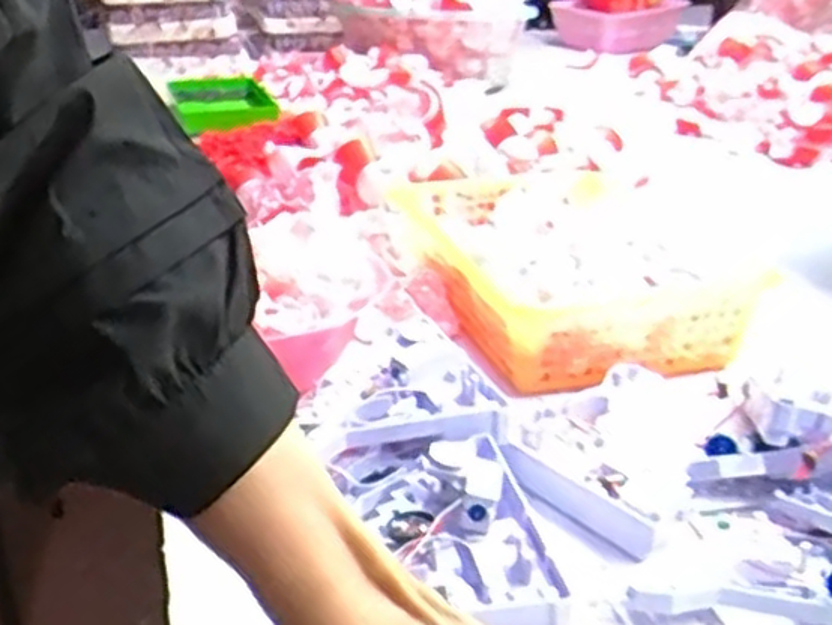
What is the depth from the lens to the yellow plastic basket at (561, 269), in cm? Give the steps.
Edges: (446, 294), (778, 269)
Real size across the view ≈ 29.6 cm
Size in the image = √((778 - 446)² + (294 - 269)²) = 333 px
Focal length ≈ 980 px
Distance from the camera = focal length × real size / size in the image = 980 × 29.6 / 333 = 87.1 cm
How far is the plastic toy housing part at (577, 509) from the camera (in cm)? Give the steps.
Edges: (502, 452), (653, 546)
Real size across the view ≈ 10.4 cm
Size in the image = √((653 - 502)² + (546 - 452)²) = 178 px
Distance from the camera = focal length × real size / size in the image = 980 × 10.4 / 178 = 57.3 cm
